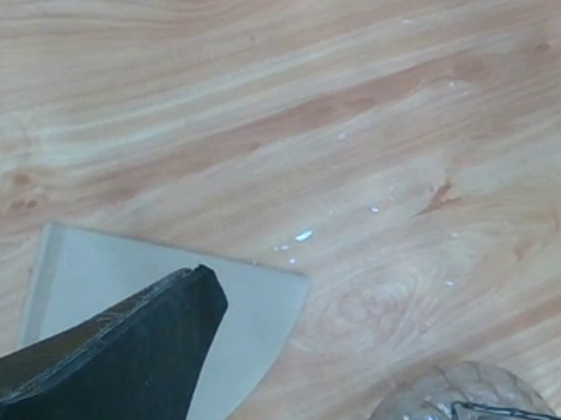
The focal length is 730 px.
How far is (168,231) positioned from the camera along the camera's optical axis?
0.344 m

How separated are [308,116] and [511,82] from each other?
4.63 inches

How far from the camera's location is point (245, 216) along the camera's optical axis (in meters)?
0.351

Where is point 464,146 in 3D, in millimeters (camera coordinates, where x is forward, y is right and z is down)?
(376, 98, -34)

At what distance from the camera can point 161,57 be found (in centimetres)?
35.5

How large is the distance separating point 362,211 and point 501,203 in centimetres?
7.8

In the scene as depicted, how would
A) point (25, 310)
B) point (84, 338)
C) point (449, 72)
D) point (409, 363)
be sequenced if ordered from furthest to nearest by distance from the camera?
point (449, 72), point (409, 363), point (25, 310), point (84, 338)

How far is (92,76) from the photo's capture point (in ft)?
1.144

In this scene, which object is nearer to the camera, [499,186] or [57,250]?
[57,250]

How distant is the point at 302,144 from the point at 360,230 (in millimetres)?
51

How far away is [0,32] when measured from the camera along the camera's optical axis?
1.130 ft

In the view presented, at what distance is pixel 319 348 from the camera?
1.141ft

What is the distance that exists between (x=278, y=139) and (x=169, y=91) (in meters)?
0.055

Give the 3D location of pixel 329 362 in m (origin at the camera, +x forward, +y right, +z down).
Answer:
(0.348, 0.024, 0.072)

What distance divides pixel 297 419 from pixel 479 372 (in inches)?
3.46

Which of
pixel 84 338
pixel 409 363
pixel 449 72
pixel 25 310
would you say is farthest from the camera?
pixel 449 72

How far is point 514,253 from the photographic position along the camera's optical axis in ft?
1.220

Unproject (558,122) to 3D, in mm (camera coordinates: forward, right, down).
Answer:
(388, 156, -49)

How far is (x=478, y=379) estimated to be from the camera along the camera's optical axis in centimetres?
32.4

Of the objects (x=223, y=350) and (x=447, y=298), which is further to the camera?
(x=447, y=298)

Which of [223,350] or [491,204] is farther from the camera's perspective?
[491,204]

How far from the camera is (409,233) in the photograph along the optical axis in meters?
0.364

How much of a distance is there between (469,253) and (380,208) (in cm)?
5.3
